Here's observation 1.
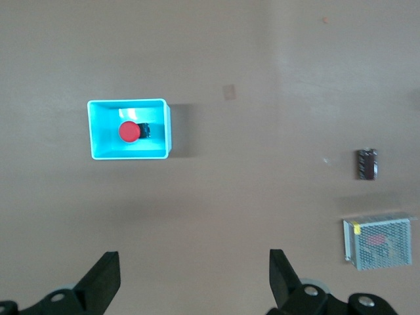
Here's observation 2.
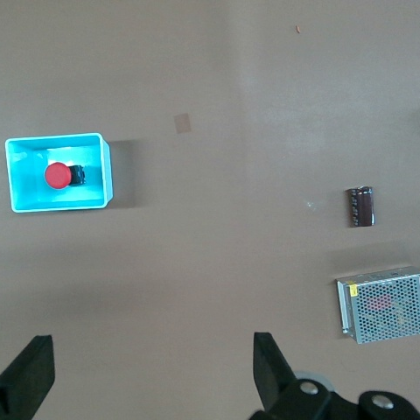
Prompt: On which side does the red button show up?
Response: Left

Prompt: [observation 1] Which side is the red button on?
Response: Left

